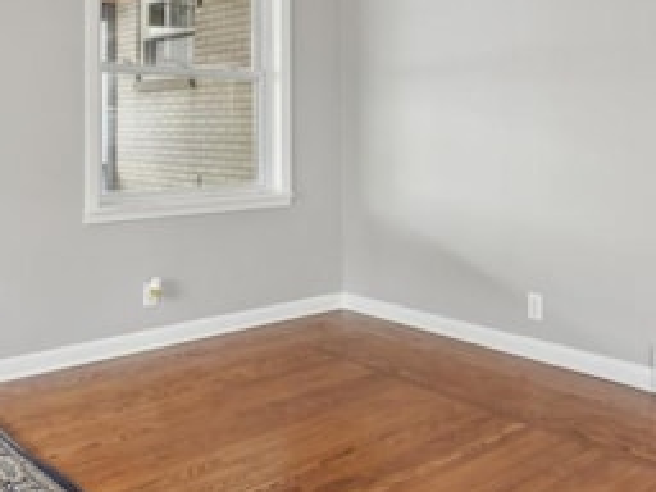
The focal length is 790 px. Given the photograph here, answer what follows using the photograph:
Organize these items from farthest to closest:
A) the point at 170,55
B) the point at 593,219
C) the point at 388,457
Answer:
the point at 170,55
the point at 593,219
the point at 388,457

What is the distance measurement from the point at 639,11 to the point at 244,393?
7.66 feet

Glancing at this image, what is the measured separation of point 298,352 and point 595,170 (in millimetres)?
1691

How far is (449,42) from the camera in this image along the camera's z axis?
13.3 ft

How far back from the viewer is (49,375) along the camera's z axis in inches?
149

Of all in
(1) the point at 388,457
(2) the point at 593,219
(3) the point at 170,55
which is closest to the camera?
(1) the point at 388,457

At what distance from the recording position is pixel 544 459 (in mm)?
2732

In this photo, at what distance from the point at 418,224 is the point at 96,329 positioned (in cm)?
172

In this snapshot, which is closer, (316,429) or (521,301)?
(316,429)

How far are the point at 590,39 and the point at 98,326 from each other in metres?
2.67

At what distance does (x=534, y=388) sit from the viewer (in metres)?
3.43

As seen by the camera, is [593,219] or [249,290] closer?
[593,219]

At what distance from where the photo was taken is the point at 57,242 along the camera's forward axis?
380 cm

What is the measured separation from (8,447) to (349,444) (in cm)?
117

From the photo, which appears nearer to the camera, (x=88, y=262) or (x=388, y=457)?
(x=388, y=457)

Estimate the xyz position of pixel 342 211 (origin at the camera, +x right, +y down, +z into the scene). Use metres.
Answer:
(0.10, -0.23, 4.88)

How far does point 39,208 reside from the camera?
3728 mm

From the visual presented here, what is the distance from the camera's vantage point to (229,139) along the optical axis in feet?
14.9

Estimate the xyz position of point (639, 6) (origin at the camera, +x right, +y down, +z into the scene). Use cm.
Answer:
(134, -103, 317)

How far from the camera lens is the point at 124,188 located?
13.5ft

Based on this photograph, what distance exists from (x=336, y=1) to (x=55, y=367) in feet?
8.28

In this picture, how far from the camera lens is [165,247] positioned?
163 inches

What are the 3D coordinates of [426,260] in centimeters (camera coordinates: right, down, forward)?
(55, 6, 436)
